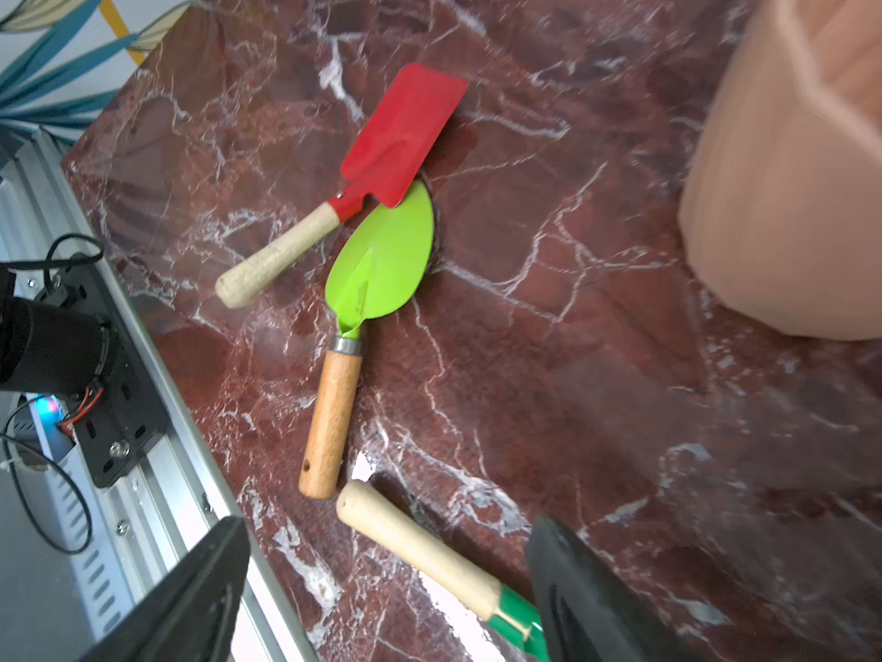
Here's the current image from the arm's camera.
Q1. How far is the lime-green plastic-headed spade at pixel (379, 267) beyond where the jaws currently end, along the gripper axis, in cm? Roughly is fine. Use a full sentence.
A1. Counting only the direction the gripper points, the lime-green plastic-headed spade is ahead of the jaw tips by 16 centimetres.

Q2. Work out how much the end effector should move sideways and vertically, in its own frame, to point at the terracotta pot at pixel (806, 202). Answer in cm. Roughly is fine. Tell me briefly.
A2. It's 13 centimetres to the right and 7 centimetres up.

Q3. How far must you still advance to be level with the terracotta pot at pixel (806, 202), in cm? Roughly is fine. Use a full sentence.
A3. In the gripper's forward direction, the gap from the tips to the terracotta pot measures 6 centimetres.

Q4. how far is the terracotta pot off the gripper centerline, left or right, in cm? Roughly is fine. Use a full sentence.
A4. In the left-right direction, the terracotta pot is displaced from the claw by 13 centimetres to the right.

